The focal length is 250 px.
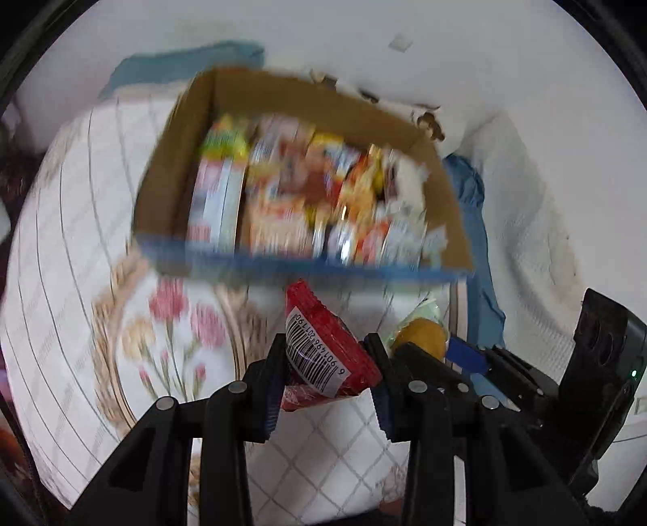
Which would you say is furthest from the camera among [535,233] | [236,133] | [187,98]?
[535,233]

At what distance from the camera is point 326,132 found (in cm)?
30.5

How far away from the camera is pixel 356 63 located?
68.1cm

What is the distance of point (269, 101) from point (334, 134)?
10.3 cm

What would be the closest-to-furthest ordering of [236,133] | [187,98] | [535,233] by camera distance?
[187,98]
[236,133]
[535,233]

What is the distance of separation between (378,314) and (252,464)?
21.2cm

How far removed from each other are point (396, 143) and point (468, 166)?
867 millimetres

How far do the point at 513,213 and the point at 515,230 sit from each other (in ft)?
0.25

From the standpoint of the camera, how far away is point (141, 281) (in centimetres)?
18.3

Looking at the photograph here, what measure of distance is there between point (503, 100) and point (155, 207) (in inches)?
50.67

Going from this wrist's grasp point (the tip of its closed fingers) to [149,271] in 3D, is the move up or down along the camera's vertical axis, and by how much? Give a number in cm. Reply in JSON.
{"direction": "up", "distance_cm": 3.7}

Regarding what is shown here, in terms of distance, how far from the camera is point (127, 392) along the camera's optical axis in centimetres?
15.6

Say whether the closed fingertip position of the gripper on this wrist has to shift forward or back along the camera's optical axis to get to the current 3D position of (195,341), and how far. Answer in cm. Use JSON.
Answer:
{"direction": "forward", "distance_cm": 6.3}

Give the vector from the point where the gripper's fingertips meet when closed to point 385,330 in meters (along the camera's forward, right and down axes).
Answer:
(0.134, 0.067, 0.027)

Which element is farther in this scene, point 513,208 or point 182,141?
point 513,208

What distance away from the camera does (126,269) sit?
0.583 ft

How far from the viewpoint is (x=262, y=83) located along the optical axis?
224 millimetres

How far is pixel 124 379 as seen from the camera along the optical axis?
0.16m

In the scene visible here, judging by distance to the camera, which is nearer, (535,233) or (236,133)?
(236,133)

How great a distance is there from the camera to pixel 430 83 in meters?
0.72

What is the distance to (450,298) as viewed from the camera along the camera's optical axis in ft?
0.95

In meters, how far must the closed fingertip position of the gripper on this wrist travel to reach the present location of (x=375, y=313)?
0.15

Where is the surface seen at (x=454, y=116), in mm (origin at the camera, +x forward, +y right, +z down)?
(807, 551, -670)

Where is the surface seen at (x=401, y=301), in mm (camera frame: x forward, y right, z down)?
(282, 89, 32)

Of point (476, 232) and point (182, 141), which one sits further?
point (476, 232)

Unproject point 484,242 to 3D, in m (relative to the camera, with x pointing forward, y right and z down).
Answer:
(0.865, 0.649, -0.126)

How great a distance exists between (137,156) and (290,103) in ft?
0.64
